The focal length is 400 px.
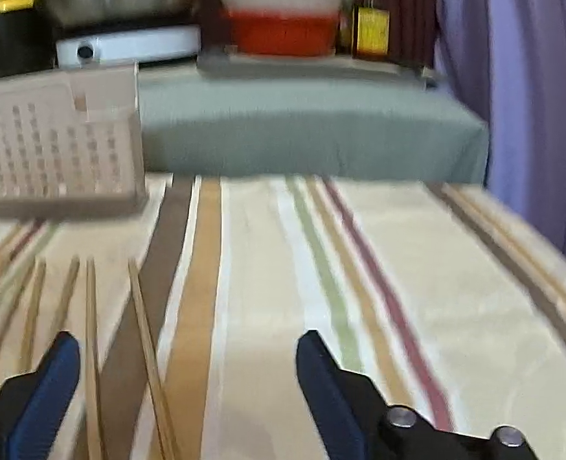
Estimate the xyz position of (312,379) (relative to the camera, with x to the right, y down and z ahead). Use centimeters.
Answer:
(0.9, 3.9, 10.1)

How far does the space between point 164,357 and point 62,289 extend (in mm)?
109

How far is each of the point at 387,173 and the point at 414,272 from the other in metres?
0.266

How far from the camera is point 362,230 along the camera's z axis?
1.226 ft

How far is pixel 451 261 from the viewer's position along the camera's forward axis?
33.5 cm

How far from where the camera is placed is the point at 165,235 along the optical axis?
345mm

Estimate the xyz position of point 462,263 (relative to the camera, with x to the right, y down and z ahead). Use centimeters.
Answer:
(16.3, 2.8, 33.2)

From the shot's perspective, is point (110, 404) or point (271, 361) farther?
point (271, 361)

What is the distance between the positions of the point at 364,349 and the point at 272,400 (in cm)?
6.9

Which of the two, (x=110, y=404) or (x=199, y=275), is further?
(x=199, y=275)

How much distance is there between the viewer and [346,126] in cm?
52.0

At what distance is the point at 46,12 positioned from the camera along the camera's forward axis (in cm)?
48.5

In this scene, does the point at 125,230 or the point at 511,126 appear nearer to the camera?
the point at 125,230

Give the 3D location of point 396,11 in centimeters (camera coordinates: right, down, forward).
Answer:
(28.4, -48.5, 79.1)

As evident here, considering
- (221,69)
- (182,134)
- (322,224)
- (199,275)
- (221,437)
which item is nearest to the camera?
(221,437)

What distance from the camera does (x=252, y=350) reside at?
23.0 centimetres

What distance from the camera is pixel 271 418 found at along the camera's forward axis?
0.187 meters

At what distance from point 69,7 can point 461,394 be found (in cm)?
64.4

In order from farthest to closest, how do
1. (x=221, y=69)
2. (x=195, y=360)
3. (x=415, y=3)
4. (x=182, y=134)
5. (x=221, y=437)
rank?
(x=415, y=3) > (x=221, y=69) > (x=182, y=134) > (x=195, y=360) > (x=221, y=437)

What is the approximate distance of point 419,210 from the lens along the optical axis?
1.386ft

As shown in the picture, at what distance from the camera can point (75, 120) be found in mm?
317

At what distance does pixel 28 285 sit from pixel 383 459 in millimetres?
289
